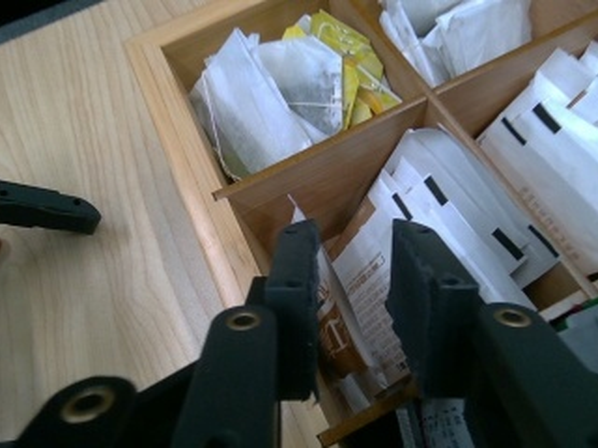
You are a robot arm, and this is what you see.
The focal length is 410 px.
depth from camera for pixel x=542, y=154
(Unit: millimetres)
approx. 109 mm
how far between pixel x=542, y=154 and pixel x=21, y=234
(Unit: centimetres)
approx. 24.0 cm
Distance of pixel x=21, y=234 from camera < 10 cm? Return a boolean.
false
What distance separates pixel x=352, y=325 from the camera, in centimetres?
approx. 12.6 cm
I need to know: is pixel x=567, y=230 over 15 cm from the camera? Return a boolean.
false
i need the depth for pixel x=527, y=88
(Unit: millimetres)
approx. 132 mm
